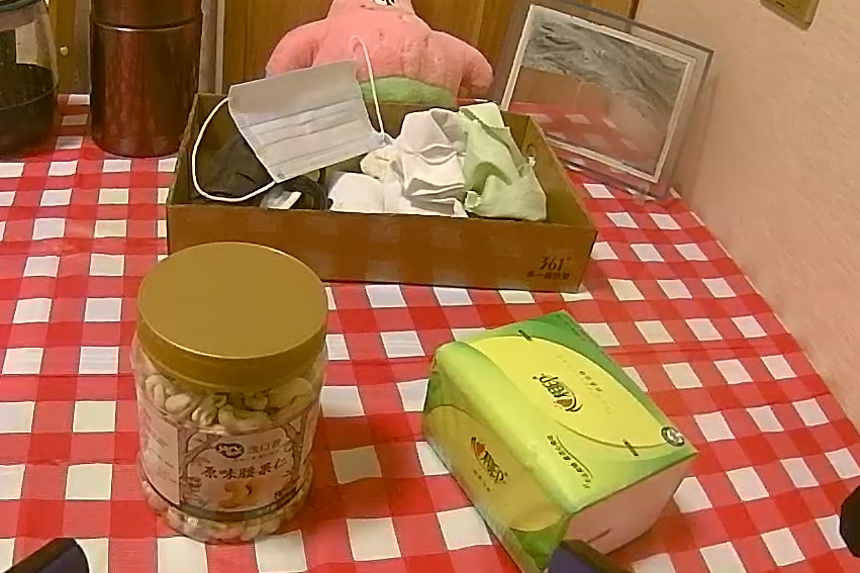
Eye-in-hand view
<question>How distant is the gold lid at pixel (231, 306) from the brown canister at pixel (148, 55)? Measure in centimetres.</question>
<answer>About 41.6 cm.</answer>
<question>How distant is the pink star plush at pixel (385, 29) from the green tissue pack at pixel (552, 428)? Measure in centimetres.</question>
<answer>About 47.5 cm.</answer>
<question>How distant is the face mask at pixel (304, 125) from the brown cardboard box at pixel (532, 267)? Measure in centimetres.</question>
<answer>About 22.7 cm.</answer>
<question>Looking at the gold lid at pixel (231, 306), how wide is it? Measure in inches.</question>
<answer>About 3.5 in.</answer>
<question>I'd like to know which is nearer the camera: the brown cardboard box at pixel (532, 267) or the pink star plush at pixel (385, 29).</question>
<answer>The brown cardboard box.</answer>
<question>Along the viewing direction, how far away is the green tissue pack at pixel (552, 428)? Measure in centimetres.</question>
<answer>About 37.2 cm.</answer>
